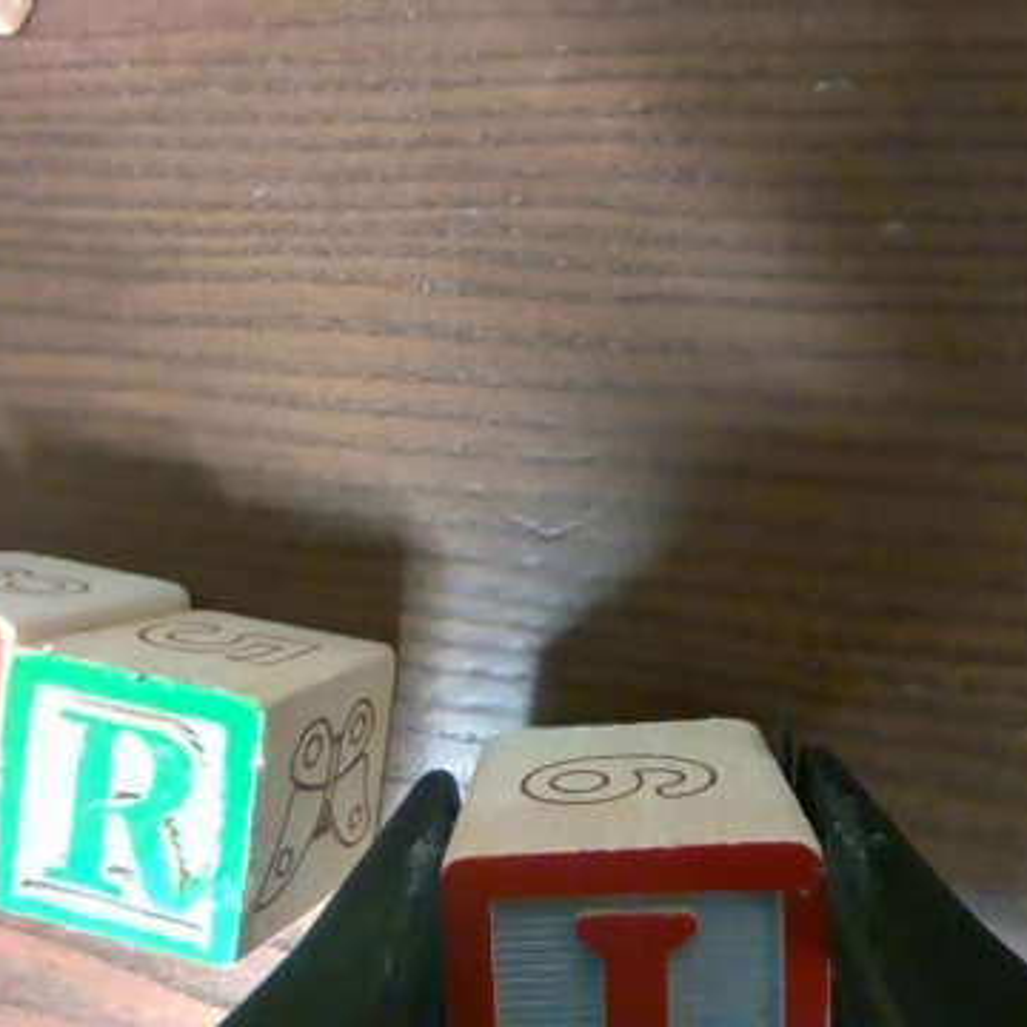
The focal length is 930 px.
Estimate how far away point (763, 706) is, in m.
0.108
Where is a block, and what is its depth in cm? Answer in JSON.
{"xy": [634, 914], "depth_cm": 7.2}
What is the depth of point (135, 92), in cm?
12.3
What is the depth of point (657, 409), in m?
0.109
